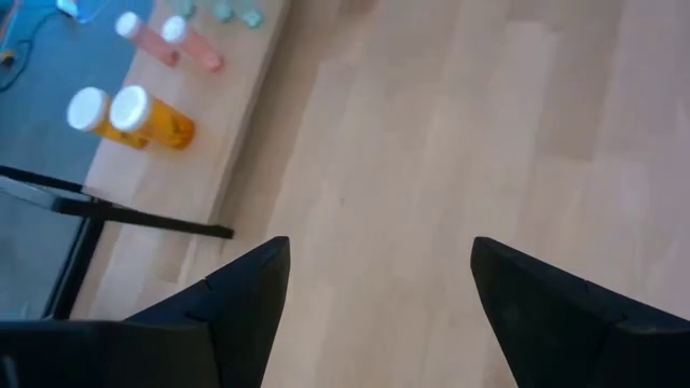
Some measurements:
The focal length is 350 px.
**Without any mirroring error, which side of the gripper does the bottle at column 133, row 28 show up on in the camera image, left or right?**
left

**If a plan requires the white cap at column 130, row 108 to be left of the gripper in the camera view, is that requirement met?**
yes

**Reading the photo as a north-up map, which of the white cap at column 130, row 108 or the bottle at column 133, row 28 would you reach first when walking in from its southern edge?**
the white cap

